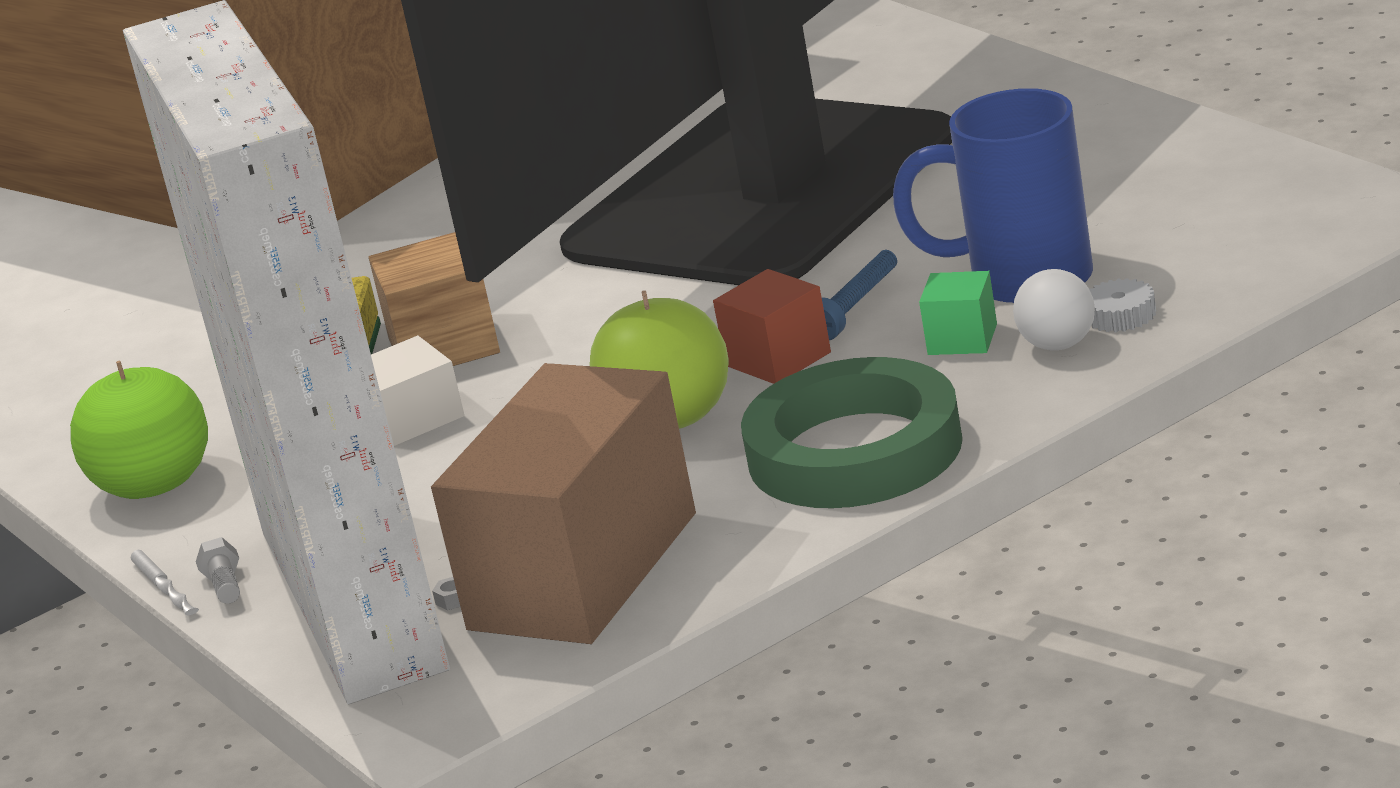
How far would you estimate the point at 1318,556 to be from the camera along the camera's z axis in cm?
294.4

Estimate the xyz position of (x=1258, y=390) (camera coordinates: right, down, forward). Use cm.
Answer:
(55.2, -0.3, 322.2)

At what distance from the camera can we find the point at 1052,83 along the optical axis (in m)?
2.02

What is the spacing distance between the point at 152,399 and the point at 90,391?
0.128 ft

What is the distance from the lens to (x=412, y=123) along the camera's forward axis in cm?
206.6

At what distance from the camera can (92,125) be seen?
2.07 meters

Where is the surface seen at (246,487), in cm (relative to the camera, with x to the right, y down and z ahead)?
(-24.3, 5.0, 174.7)

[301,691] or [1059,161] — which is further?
[1059,161]

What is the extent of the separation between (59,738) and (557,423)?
1.59 metres

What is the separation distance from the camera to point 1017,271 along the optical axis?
1.77 metres

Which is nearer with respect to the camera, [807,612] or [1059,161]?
[807,612]

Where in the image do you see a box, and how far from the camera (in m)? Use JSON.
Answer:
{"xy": [565, 502], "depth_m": 1.517}

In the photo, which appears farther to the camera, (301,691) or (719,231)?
(719,231)

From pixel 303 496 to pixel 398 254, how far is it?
1.228 ft

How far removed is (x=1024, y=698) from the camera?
2.83 m

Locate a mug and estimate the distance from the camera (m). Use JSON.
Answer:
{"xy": [1009, 189], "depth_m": 1.744}

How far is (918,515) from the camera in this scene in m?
1.60

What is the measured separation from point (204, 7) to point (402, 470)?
29.2 centimetres

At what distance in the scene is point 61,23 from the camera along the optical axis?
2037mm
